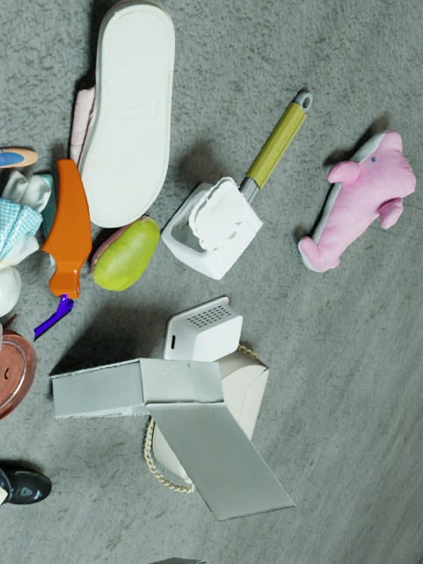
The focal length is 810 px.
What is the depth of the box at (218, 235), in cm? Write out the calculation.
Endpoints: (237, 183), (177, 259)
Actual size ~ 12.6 cm
Apparent size = sqrt((237 - 177)**2 + (259 - 183)**2) = 97 px
Depth = focal length * actual size / apparent size = 810 * 12.6 / 97 = 105.2 cm
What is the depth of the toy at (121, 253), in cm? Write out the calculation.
Endpoints: (157, 223), (97, 284)
Actual size ~ 10.8 cm
Apparent size = sqrt((157 - 97)**2 + (284 - 223)**2) = 86 px
Depth = focal length * actual size / apparent size = 810 * 10.8 / 86 = 101.7 cm
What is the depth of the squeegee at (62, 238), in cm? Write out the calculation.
Endpoints: (60, 159), (43, 334)
Actual size ~ 19.7 cm
Apparent size = sqrt((60 - 43)**2 + (334 - 159)**2) = 176 px
Depth = focal length * actual size / apparent size = 810 * 19.7 / 176 = 90.7 cm
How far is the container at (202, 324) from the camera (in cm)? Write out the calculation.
Endpoints: (163, 351), (242, 320)
Actual size ~ 12.8 cm
Apparent size = sqrt((242 - 163)**2 + (351 - 320)**2) = 85 px
Depth = focal length * actual size / apparent size = 810 * 12.8 / 85 = 122.0 cm
